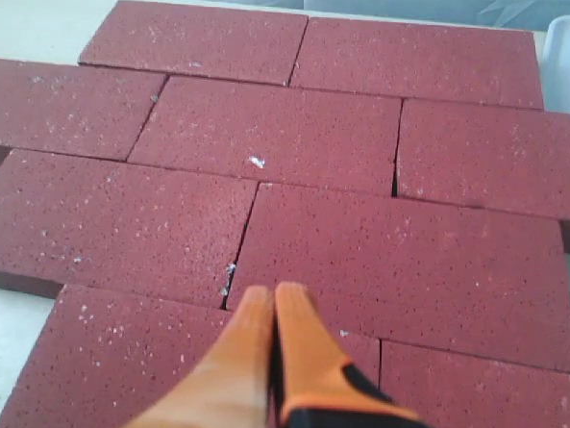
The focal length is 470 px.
Q1. From where this photo was taken, how far away is the red bricks at (x=309, y=138)?
a. 17.0 in b. 9.0 in
A1. a

Q2. How far from the surface at (x=336, y=313) is the red bricks at (x=309, y=138)?
a. 10.3 in b. 6.6 in
A2. b

Q3. what is distance of the white chip at (x=256, y=162) to the camera
a. 16.5 in b. 25.5 in
A3. a

Q4. depth from camera for the surface at (x=425, y=168)
a. 76.6 in b. 7.3 in c. 34.9 in d. 15.9 in
A4. d

Q5. Guess how far the surface at (x=209, y=183) is from the lens.
a. 16.1 in b. 8.3 in
A5. a

Q6. What's the depth to the surface at (x=345, y=1)?
a. 4.3 in b. 7.7 in c. 13.7 in d. 24.5 in
A6. d

Q7. If you measured from the camera, would the surface at (x=244, y=83) or the surface at (x=309, y=236) be closer?
a. the surface at (x=244, y=83) b. the surface at (x=309, y=236)
A7. b

